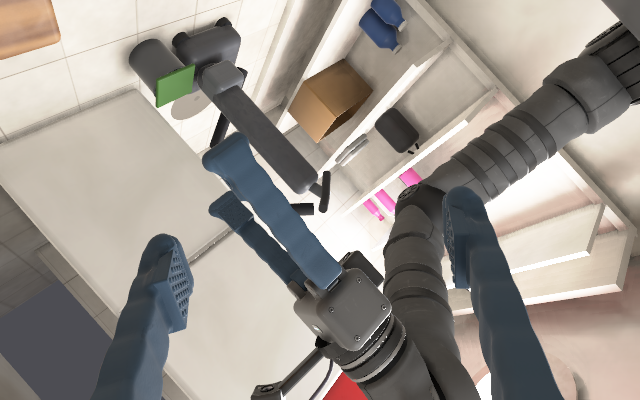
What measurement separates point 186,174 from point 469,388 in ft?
5.337

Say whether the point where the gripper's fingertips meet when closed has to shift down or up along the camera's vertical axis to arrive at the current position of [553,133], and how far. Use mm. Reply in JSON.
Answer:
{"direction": "up", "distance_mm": 114}

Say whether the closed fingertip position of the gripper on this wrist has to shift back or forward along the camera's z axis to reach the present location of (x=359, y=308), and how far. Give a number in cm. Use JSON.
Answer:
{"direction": "forward", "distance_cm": 8.2}

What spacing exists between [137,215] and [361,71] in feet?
6.266

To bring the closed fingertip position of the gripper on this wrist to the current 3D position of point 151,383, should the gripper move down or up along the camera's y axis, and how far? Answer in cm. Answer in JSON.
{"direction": "down", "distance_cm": 3.7}

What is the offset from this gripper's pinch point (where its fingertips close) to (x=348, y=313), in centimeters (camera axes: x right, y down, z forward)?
(2.4, 6.3, 7.9)

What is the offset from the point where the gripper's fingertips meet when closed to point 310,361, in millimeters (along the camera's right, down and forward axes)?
(-4, 112, 112)

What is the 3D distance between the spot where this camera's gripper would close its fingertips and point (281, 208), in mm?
75

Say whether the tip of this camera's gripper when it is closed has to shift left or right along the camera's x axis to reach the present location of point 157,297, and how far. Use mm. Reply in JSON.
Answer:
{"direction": "left", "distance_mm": 59}

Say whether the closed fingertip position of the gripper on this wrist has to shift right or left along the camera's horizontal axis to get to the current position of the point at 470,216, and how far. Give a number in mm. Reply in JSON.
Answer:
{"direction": "right", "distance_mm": 65}

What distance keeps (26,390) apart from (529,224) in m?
3.312

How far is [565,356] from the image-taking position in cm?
204.4

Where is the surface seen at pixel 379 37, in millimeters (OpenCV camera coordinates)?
(379, -1035, 2261)

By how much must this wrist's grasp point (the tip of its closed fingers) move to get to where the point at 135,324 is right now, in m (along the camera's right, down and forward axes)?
(-0.058, 0.022, -0.058)

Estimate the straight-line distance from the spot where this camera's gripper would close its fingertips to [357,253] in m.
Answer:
0.136

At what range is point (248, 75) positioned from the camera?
2594mm

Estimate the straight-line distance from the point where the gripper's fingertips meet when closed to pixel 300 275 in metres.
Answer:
0.169

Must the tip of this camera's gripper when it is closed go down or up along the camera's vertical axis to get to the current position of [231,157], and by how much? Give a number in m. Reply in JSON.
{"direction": "up", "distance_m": 0.047}

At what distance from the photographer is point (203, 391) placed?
4.542ft

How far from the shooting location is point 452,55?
2.198 meters
